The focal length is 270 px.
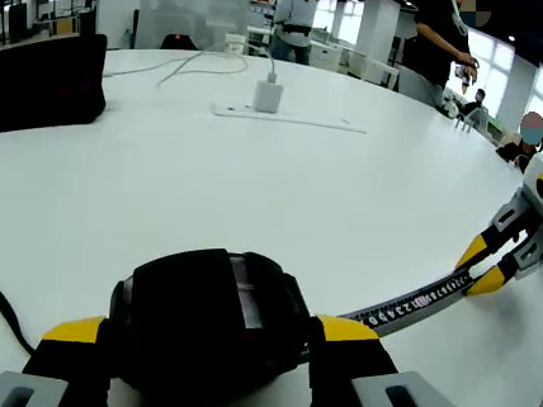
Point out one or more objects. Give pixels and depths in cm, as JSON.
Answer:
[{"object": "black tape measure", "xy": [206, 316], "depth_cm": 7.9}]

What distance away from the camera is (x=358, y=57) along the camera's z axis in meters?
5.103

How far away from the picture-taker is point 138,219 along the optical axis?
0.204 meters

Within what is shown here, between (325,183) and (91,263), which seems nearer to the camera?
(91,263)

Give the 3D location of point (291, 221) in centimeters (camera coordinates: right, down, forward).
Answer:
(1.9, 1.7, 25.1)

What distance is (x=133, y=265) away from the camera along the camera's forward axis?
172 mm

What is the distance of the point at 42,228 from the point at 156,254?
108 mm

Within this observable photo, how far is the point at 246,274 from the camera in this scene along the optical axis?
0.310 feet

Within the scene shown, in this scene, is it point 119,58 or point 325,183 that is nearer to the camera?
point 325,183

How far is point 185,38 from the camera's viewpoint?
2.750 ft

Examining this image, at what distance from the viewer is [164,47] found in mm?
835

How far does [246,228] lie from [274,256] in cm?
3.6

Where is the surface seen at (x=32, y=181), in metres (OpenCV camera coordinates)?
(-0.245, -0.022, 0.195)

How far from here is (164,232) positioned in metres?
0.202

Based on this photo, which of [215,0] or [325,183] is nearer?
[325,183]

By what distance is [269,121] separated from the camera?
42.4 cm

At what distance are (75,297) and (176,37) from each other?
3.282 feet

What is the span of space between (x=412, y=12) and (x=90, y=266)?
25.236ft
